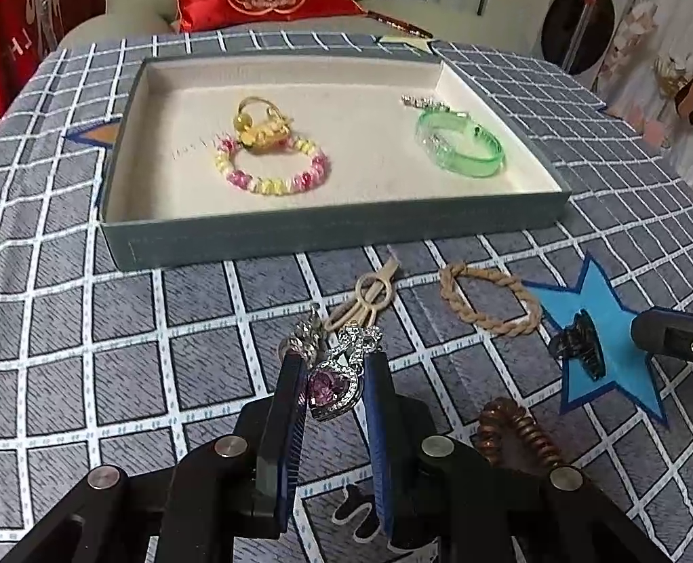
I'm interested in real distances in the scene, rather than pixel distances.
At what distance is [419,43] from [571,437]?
510 mm

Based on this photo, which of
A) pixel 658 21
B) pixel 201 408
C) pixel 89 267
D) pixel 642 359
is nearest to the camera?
pixel 201 408

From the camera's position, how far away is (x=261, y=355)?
0.617ft

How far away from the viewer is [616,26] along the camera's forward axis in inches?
57.14

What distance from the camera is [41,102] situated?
29.4cm

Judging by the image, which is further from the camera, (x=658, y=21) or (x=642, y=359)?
(x=658, y=21)

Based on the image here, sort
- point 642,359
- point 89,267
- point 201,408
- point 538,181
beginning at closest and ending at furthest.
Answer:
point 201,408 → point 89,267 → point 642,359 → point 538,181

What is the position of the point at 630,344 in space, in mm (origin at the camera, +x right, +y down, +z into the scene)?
(185, 44, 226)

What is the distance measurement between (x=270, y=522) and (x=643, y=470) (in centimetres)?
21.7

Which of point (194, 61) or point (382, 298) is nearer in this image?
point (382, 298)

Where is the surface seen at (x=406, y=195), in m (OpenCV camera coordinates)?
(0.040, -0.057, 0.272)

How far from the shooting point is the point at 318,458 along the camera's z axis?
0.534ft

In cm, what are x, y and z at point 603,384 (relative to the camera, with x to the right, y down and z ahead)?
(14.9, 6.1, 20.5)

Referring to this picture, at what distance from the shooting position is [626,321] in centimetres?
23.9

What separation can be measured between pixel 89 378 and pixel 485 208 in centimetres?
23.6

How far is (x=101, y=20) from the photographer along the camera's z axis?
0.574m

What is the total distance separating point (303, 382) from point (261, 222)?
0.380 ft

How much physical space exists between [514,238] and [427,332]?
109mm

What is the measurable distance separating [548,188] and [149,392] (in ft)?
0.939

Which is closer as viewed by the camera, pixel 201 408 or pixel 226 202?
pixel 201 408

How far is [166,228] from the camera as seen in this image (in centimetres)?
18.6

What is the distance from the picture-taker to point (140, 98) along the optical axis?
275mm

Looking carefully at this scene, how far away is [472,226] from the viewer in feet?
0.834
